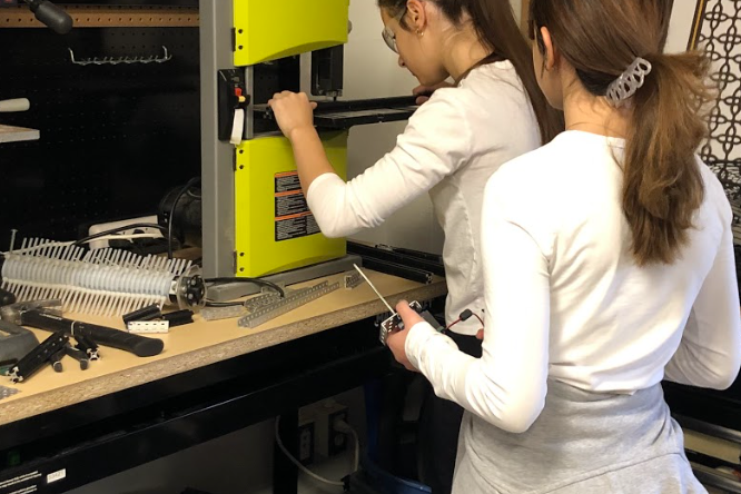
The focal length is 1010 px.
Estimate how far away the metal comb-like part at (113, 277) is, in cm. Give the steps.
Edges: (0, 265), (203, 295)
True span: about 37.2 cm
Span in the image = sqrt((203 - 0)^2 + (295 - 265)^2) = 205 px
Depth = focal length * true span / span in the image = 1010 * 37.2 / 205 = 183.3 cm
